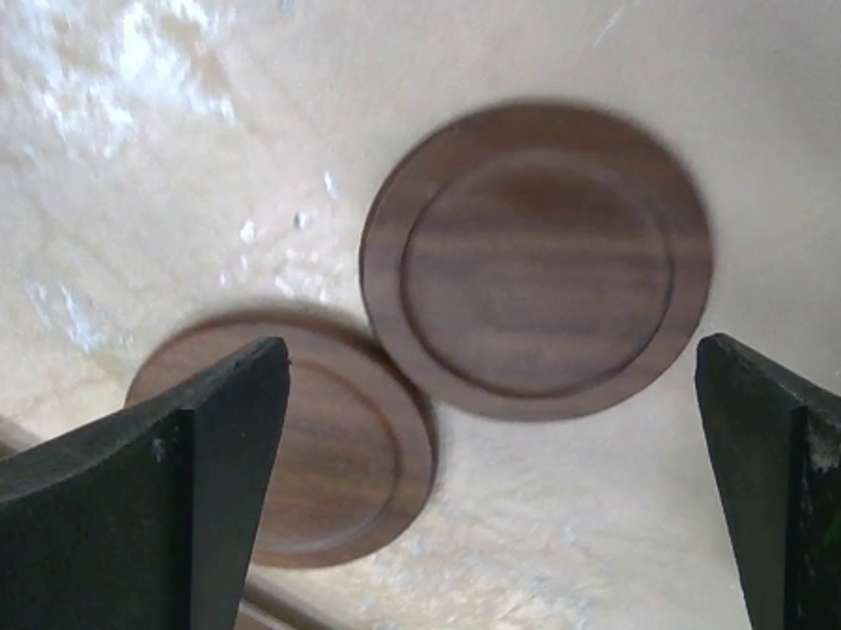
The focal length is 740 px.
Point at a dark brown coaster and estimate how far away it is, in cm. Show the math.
Position in the image: (535, 251)
Endpoints: (361, 261), (711, 261)
Span in pixels = 711 - 361 = 350 px
True span ≈ 9.0 cm
Depth = focal length × true span / span in pixels = 740 × 9.0 / 350 = 19.0 cm
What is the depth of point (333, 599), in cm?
24.4
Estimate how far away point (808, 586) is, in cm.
9.7
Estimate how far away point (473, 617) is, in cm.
24.8
